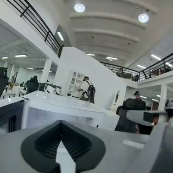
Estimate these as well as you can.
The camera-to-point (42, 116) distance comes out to forty-one centimetres.
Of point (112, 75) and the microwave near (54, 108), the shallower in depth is the microwave near (54, 108).
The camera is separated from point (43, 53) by two hundred forty-nine centimetres.
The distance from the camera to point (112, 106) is two hundred eighty-six centimetres.
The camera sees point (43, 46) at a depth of two hundred twenty-nine centimetres.
